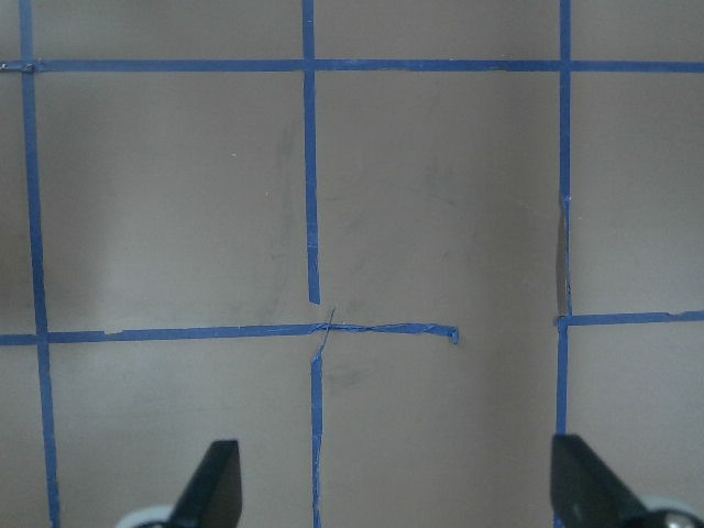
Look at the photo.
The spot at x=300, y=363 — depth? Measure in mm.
Roughly 477 millimetres
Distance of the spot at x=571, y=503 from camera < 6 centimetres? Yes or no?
No
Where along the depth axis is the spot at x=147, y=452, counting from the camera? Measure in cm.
Roughly 47.3 centimetres
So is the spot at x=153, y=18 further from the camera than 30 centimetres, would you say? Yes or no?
Yes
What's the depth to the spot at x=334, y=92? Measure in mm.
Roughly 458 millimetres
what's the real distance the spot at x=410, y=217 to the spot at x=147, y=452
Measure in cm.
Roughly 32.7 centimetres
